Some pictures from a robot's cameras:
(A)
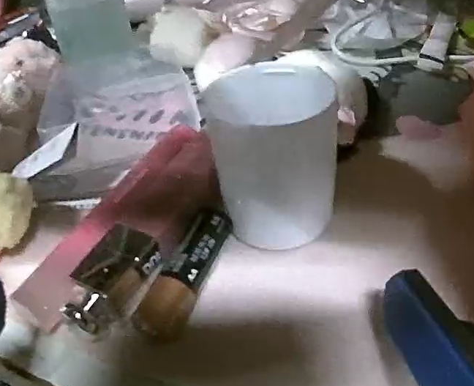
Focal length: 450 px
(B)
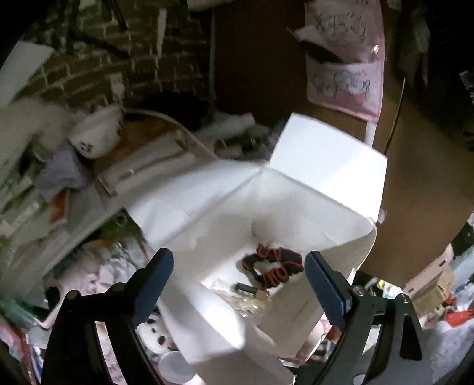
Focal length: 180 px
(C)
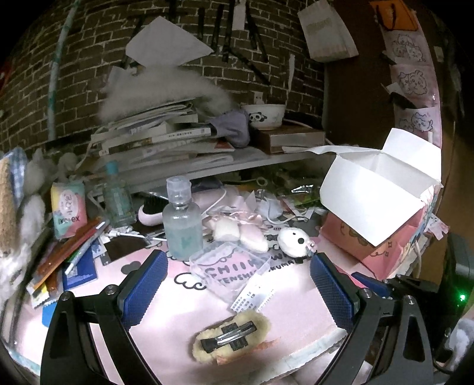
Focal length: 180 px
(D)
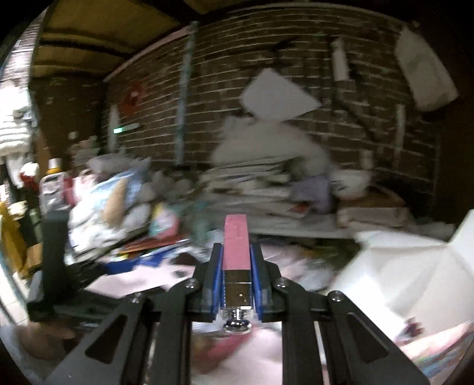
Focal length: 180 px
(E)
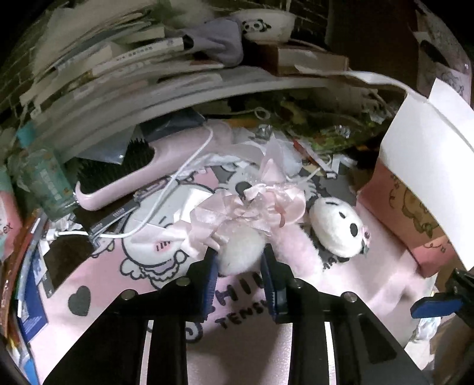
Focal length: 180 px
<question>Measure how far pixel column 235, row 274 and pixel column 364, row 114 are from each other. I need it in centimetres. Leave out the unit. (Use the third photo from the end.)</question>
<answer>71.8</answer>
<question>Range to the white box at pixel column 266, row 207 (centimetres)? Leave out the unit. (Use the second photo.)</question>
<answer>24.4</answer>
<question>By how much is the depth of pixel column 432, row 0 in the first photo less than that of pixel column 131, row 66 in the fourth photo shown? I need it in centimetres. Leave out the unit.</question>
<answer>64.8</answer>
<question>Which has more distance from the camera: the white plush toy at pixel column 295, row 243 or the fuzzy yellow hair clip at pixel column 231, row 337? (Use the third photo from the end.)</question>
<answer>white plush toy</answer>
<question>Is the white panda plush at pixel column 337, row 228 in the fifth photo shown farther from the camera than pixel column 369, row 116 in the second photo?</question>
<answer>No</answer>
